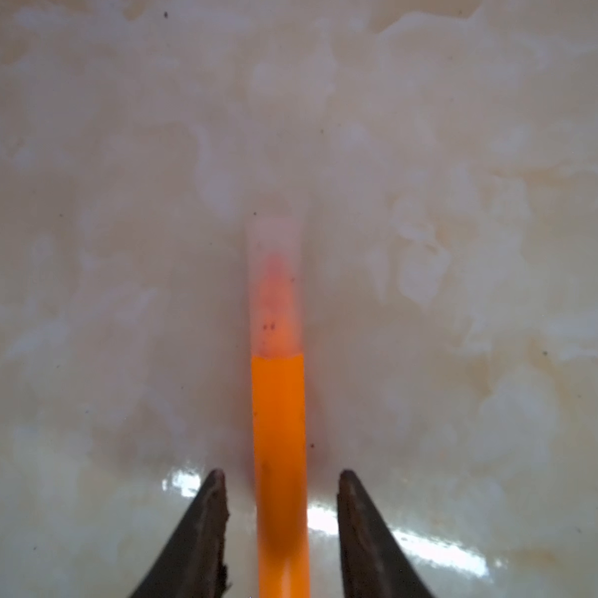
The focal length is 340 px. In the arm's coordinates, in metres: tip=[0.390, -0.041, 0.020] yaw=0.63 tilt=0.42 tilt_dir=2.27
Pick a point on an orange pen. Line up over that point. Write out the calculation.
Orange pen: at (273, 235)
Going straight down, the gripper lands at: (276, 492)
Gap right in the image ≈ -0.001 m
Gap up in the image ≈ 0.068 m
Image right, in the arm's axes = (cos(yaw), sin(yaw)) = (cos(0.63), sin(0.63)) = (0.808, 0.589)
Image up, in the arm's axes = (-sin(yaw), cos(yaw)) = (-0.589, 0.808)
Move = gap right × image right + gap up × image up = -0.001 × (0.808, 0.589) + 0.068 × (-0.589, 0.808) = (-0.041, 0.054) m
New position = tip + move = (0.390, -0.041) + (-0.041, 0.054) = (0.349, 0.013) m
Length of the move = √((-0.041)² + 0.054²) = 0.068 m
Lined up before the move (within 0.02 m)? 0.068 ≥ 0.02, so no
